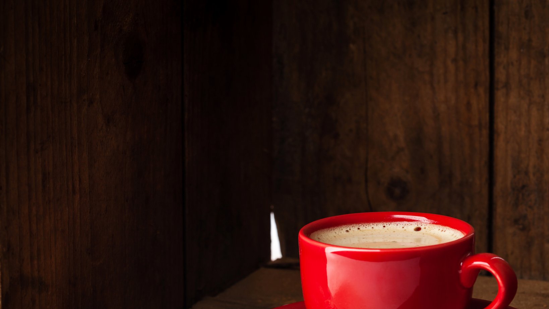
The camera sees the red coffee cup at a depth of 47.0 centimetres.
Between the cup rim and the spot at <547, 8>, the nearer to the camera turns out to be the cup rim.
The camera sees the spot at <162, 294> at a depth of 59.5 centimetres.
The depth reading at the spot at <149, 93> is 56.9 centimetres.
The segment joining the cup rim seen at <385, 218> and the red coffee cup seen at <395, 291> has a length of 8.3 centimetres.
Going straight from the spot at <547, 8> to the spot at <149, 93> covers 24.8 centimetres.
